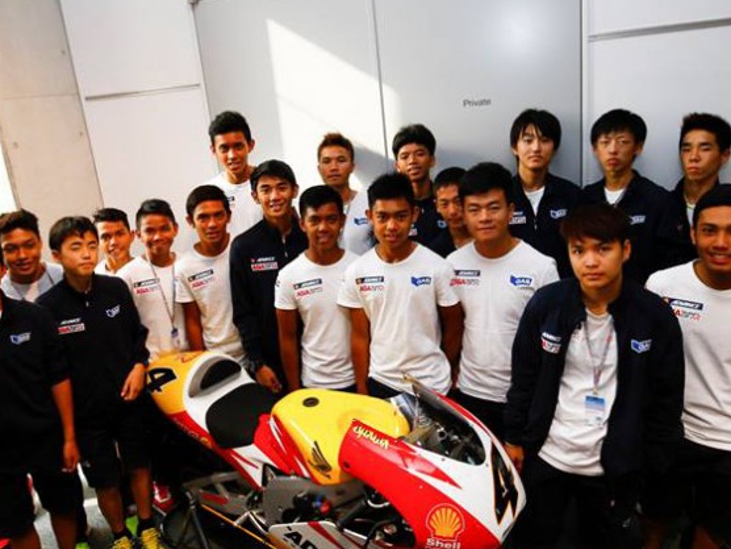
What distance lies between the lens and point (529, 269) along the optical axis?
7.12ft

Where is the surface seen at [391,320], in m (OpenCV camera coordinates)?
(0.09, 0.17, 2.28)

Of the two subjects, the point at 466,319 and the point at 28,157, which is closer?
the point at 466,319

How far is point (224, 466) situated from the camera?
98.9 inches

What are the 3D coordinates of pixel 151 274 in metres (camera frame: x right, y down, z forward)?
(-0.92, 0.00, 2.63)

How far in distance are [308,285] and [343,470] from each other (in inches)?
33.8

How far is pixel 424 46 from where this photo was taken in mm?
3153

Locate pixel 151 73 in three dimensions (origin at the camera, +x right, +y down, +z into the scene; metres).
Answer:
(-1.25, -1.17, 3.64)

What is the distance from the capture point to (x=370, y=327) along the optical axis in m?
2.40

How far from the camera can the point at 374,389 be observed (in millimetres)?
2390

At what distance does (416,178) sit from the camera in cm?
294

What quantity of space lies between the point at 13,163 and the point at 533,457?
9.92ft

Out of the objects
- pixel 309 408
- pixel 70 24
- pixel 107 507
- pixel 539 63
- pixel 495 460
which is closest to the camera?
pixel 495 460

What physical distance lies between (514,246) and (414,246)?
35cm

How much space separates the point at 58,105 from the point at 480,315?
9.28ft

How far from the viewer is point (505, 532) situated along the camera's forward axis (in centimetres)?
160

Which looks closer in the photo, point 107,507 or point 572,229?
point 572,229

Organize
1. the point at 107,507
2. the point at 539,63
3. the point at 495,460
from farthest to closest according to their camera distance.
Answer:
the point at 539,63, the point at 107,507, the point at 495,460

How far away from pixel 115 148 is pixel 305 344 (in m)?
2.07

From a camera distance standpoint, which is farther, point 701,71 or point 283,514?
point 701,71

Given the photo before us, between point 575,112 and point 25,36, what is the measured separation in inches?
115

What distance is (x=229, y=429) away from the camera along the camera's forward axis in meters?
2.20

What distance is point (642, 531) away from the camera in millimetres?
2445
